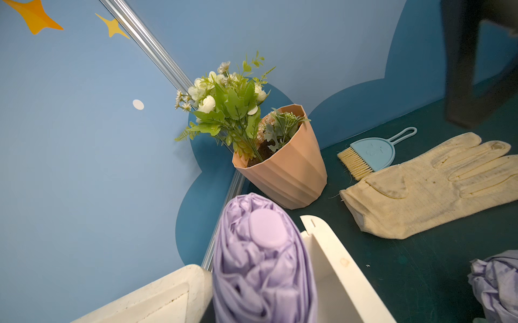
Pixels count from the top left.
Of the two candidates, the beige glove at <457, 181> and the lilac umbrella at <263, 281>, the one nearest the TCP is the lilac umbrella.
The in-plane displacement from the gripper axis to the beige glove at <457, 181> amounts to 331 mm right and 53 mm down.
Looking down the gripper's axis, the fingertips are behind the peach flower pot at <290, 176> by 264 mm.
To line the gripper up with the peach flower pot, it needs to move 71 mm right.
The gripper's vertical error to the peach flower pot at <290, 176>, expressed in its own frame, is 81 mm down.
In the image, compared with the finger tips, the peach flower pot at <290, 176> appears higher.
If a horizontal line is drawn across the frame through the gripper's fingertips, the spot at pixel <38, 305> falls below it.
